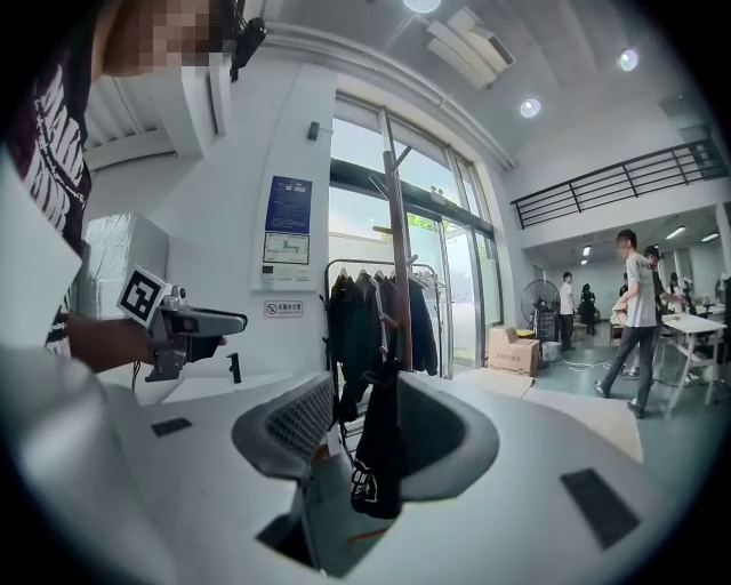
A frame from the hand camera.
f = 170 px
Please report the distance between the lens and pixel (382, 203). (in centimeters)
191.5
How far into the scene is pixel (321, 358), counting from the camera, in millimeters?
1104
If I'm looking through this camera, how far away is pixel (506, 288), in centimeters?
287.7
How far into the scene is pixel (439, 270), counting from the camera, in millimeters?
2202
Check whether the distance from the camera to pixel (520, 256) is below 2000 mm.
no
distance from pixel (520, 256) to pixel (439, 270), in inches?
107.8
